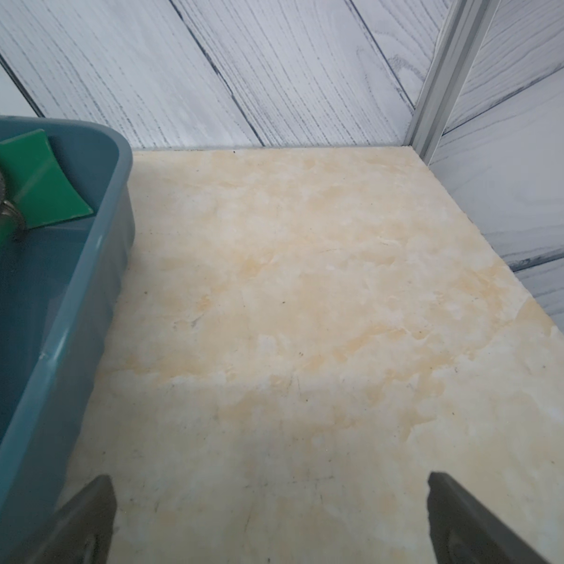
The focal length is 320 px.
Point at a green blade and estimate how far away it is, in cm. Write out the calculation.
Pixel: (38, 186)
Opposite edges: (8, 199), (60, 167)
Size in the image = sqrt((60 - 8)**2 + (199 - 167)**2) = 61 px
Actual size ~ 4.5 cm
Distance = focal length * actual size / size in the image = 320 * 4.5 / 61 = 23.6 cm
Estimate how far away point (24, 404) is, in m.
0.10
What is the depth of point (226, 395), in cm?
18.2
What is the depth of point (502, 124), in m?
0.33
